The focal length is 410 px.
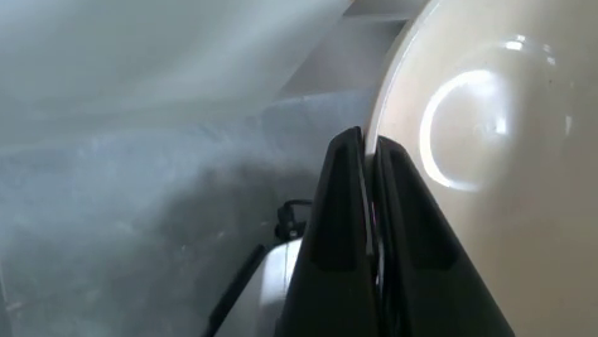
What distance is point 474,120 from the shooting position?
183 mm

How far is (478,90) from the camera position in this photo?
180mm

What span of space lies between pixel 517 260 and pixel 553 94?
3.09 inches

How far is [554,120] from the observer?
7.16 inches

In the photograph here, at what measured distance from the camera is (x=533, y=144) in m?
0.186

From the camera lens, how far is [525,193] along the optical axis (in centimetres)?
18.8

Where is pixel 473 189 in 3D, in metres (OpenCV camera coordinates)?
(0.083, 0.010, 0.189)

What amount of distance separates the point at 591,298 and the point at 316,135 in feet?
2.194

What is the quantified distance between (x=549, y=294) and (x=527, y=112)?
82mm

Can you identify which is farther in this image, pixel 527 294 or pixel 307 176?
pixel 307 176

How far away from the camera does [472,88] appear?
17.9 centimetres

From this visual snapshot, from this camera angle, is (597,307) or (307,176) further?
(307,176)

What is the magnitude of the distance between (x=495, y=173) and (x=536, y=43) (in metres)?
0.061

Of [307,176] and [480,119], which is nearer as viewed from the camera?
[480,119]

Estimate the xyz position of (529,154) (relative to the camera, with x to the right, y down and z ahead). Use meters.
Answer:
(0.110, -0.007, 0.187)

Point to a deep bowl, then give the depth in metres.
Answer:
[565, 150], 0.182 metres

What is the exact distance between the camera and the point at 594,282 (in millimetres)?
169

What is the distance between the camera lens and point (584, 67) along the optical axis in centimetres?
17.0
